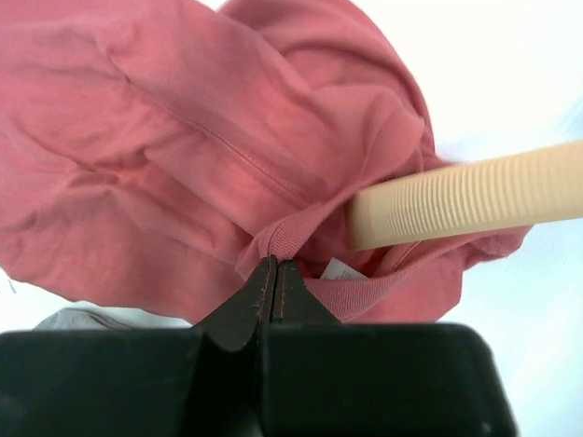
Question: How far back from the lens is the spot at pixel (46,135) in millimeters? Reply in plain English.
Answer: Its depth is about 213 millimeters.

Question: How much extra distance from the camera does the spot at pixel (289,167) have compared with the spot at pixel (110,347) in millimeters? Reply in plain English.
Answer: It's 154 millimeters deeper.

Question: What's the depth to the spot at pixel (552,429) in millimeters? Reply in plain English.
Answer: It's 270 millimeters away.

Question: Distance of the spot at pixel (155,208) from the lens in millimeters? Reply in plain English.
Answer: It's 206 millimeters away.

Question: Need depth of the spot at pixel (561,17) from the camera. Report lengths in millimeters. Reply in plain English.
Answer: Its depth is about 195 millimeters.

